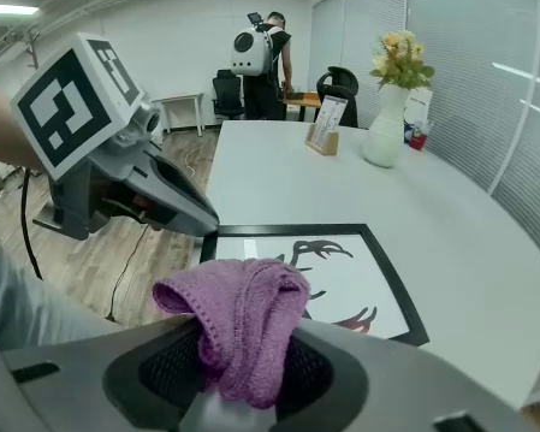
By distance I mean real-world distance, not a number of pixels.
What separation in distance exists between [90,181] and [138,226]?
62.44 inches

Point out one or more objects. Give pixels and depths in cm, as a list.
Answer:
- cloth (238, 321): 7.3 cm

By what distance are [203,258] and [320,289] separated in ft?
0.380

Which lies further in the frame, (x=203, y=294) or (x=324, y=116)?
(x=324, y=116)

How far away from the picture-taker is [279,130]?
0.641 m

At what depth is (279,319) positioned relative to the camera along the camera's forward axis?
7.6 cm

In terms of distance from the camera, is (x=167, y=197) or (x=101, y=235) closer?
(x=167, y=197)

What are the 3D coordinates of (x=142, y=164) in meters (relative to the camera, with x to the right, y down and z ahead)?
(-0.101, -0.044, 0.123)

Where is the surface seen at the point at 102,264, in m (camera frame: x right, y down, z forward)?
(-1.217, 0.345, 0.969)

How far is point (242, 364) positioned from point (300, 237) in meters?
0.155

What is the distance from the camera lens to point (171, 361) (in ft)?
0.185

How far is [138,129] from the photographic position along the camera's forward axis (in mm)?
120

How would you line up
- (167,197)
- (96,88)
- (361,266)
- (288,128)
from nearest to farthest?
(96,88)
(167,197)
(361,266)
(288,128)

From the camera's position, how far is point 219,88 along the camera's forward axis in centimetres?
281.8

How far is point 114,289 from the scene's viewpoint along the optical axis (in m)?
0.854

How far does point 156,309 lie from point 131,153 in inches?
41.92

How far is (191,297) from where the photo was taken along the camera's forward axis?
75mm

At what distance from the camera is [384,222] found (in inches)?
10.46
